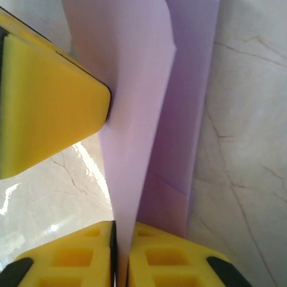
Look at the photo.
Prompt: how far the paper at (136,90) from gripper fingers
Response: 55 millimetres.

